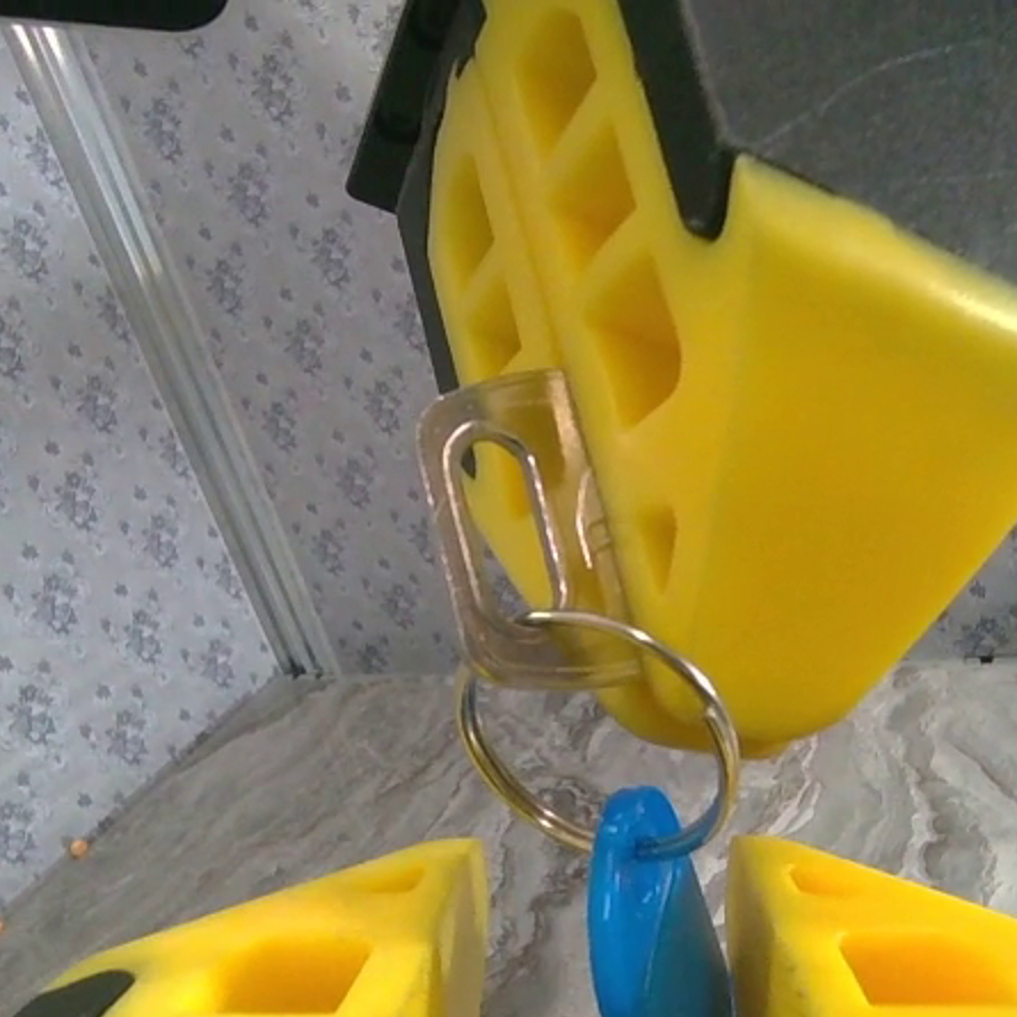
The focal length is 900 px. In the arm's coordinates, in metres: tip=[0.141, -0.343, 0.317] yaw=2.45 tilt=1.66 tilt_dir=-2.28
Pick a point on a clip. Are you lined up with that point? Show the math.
Clip: pixel (462, 549)
Going straight down, the gripper lands at: (604, 887)
Offset right in the image: about 0.001 m
Offset up in the image: about -0.015 m (measured parallel to the ground, though from here the point appears above the landing spot)
Image right, in the arm's axes = (cos(yaw), sin(yaw)) = (cos(2.45), sin(2.45)) = (-0.770, 0.638)
Image up, in the arm's axes = (-sin(yaw), cos(yaw)) = (-0.638, -0.770)
Move = offset right * image right + offset up * image up = 0.001 * (-0.770, 0.638) + (-0.015) * (-0.638, -0.770) = (0.009, 0.012) m
Target = tip + move = (0.141, -0.343) + (0.009, 0.012) = (0.150, -0.331) m
Distance to move = sqrt(0.009^2 + 0.012^2) = 0.015 m
Lined up (within 0.02 m)? 0.015 < 0.02, so yes
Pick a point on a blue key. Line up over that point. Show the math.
Blue key: pixel (650, 961)
Going straight down, the gripper lands at: (604, 887)
Offset right in the image: about 0.004 m
Offset up in the image: about -0.013 m
Image right, in the arm's axes = (cos(yaw), sin(yaw)) = (cos(2.45), sin(2.45)) = (-0.770, 0.638)
Image up, in the arm's axes = (-sin(yaw), cos(yaw)) = (-0.638, -0.770)
Move = offset right * image right + offset up * image up = 0.004 * (-0.770, 0.638) + (-0.013) * (-0.638, -0.770) = (0.005, 0.013) m
Target = tip + move = (0.141, -0.343) + (0.005, 0.013) = (0.146, -0.330) m
Distance to move = sqrt(0.005^2 + 0.013^2) = 0.014 m
Lined up to begin with (within 0.02 m)? 0.014 < 0.02, so yes
